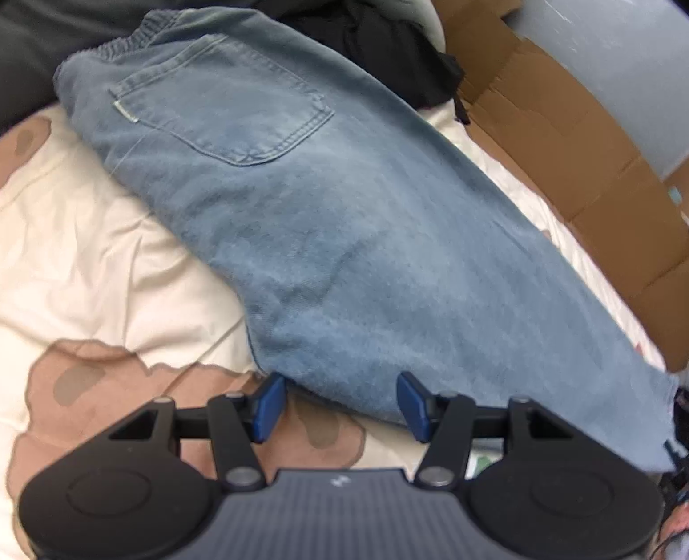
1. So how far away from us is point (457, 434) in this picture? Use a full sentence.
The camera sees point (457, 434) at a depth of 3 in.
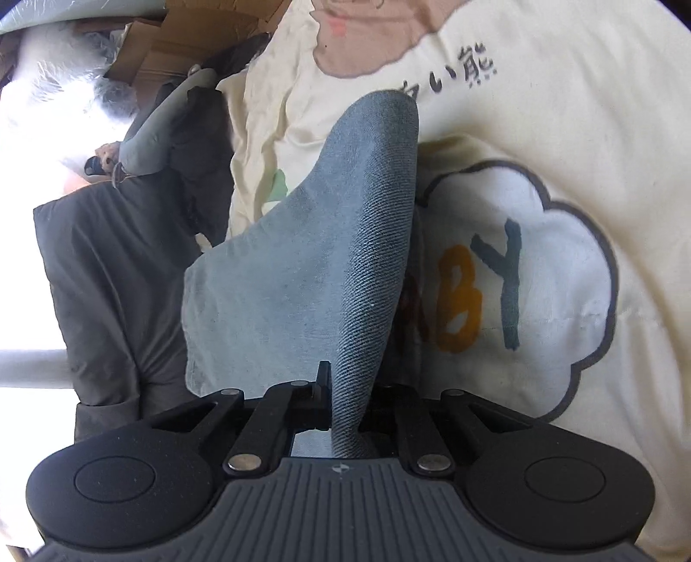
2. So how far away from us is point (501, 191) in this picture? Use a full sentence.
The camera sees point (501, 191) at a depth of 4 in.
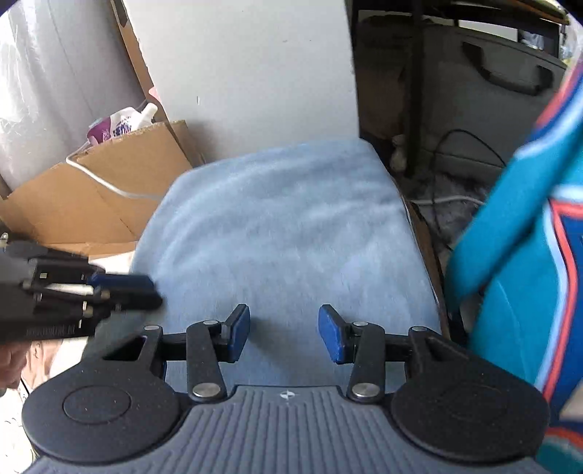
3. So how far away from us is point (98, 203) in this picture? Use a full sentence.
The camera sees point (98, 203) at a depth of 19 in.
